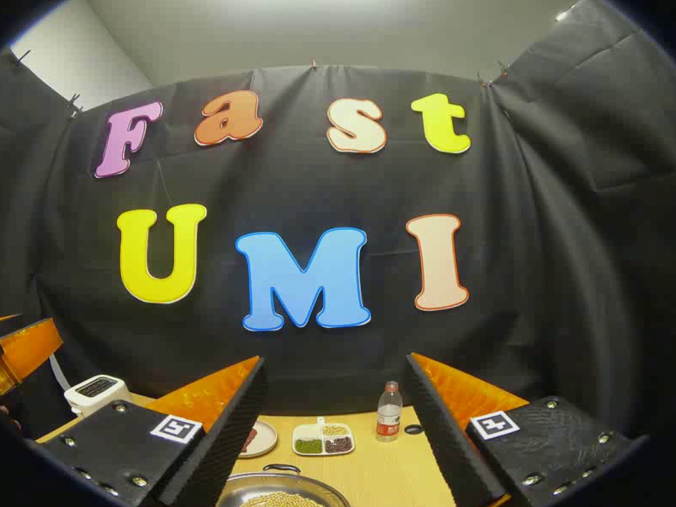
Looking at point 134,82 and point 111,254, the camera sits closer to point 111,254.
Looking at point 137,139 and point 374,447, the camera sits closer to point 374,447.
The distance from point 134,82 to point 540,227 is two hundred ninety-one centimetres.
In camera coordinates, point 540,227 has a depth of sixty-six centimetres.
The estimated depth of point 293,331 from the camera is sixty-nine centimetres.
